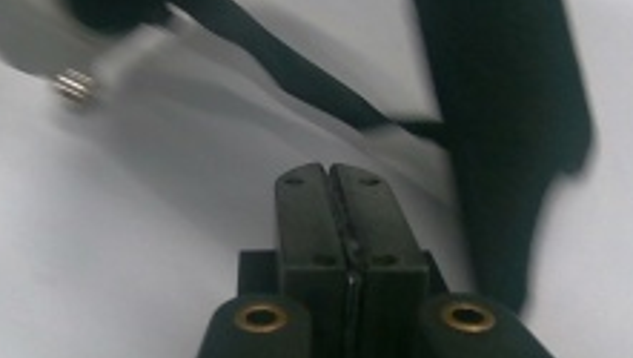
> Estimate the distance that separates the spot at pixel x=516, y=196 and the spot at pixel x=101, y=95. In centimeters, please. No need to be exact.
11 cm
> Estimate the distance that separates the spot at pixel x=196, y=24 and the spot at pixel x=422, y=75. In centimeters, please. No need to be exact.
7 cm
> Estimate the distance that separates the spot at pixel x=216, y=35 and the spot at pixel x=121, y=124. In centimeters, please. No need to be exact.
4 cm
> Determine whether the spot at pixel x=121, y=124 is positioned at a distance of less than 30 cm from the camera. Reply YES or NO.
YES
> Give me the depth of the spot at pixel x=101, y=95. In centimeters, please. No need to be exact.
17 cm
> depth from camera for the spot at pixel x=196, y=24
In centimeters, please. No need to be exact.
19 cm
> How much farther into the scene does the spot at pixel x=216, y=35 lie than the spot at pixel x=399, y=305 (centimeters)? No need to be exact.
11 cm
